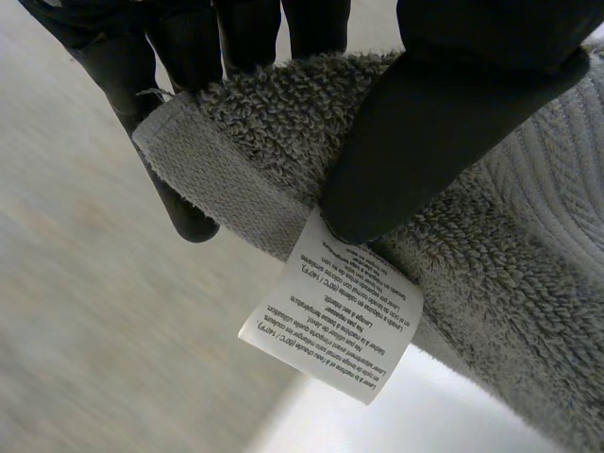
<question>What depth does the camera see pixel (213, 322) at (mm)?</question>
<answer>567 millimeters</answer>
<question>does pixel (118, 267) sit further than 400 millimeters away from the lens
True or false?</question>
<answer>true</answer>
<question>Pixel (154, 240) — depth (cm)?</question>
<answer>54.7 centimeters</answer>
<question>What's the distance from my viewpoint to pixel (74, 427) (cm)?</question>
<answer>50.5 centimeters</answer>
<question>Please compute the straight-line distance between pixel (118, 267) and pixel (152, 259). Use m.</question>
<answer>0.047 meters</answer>
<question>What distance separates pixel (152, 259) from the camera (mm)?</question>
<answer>545 millimeters</answer>
